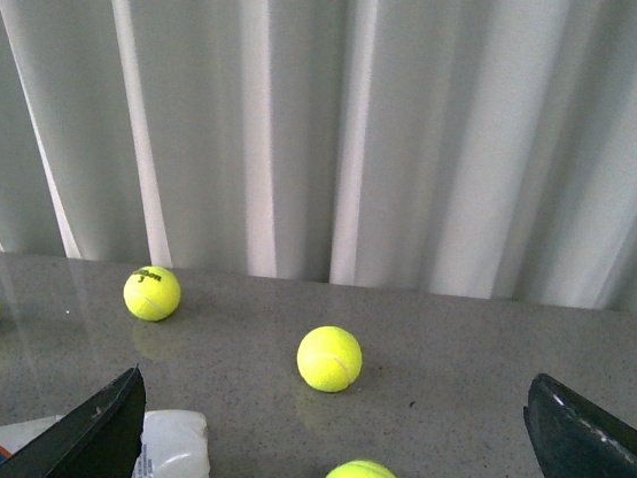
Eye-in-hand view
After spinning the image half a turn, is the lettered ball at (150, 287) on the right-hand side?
yes
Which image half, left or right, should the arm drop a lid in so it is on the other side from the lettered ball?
right
